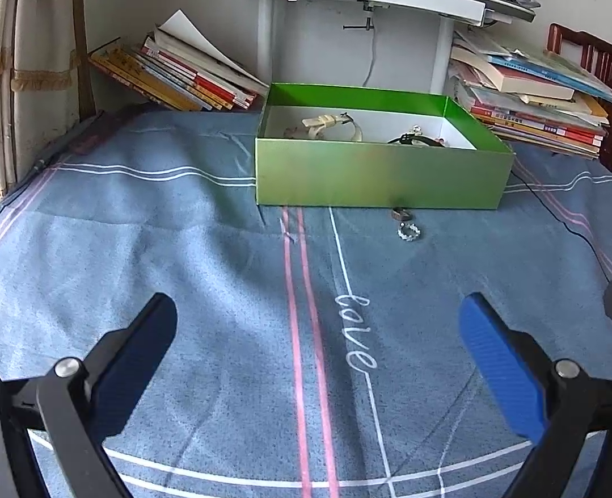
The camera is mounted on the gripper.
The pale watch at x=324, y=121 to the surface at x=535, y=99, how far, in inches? 14.3
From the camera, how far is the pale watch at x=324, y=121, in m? 0.384
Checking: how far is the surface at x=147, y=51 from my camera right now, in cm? 44.9
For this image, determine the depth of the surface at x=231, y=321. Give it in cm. 24.2
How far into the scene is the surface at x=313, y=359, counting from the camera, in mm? 220
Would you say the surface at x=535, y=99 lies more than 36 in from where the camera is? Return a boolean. False
